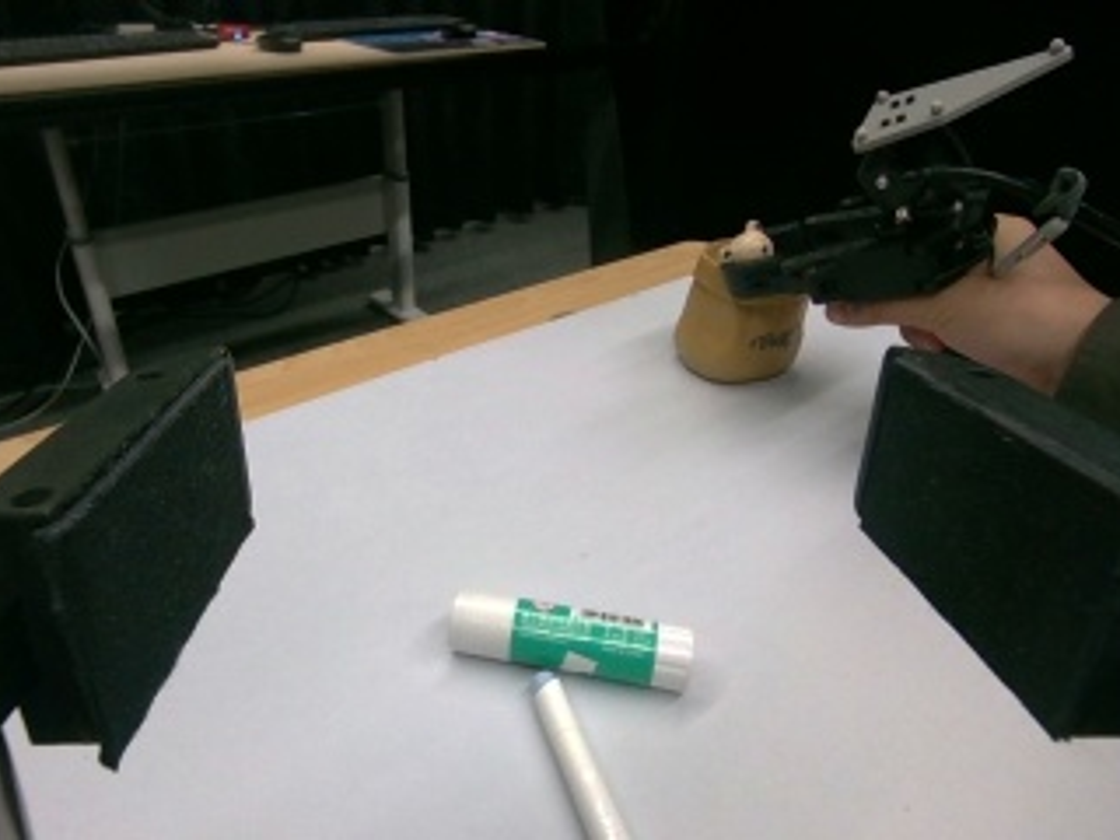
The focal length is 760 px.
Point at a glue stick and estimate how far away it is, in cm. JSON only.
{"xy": [523, 631], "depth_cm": 30.2}
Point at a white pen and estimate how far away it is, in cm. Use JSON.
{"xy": [554, 698], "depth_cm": 28.9}
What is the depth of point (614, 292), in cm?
69.3
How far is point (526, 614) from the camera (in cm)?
30.5
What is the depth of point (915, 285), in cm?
39.2
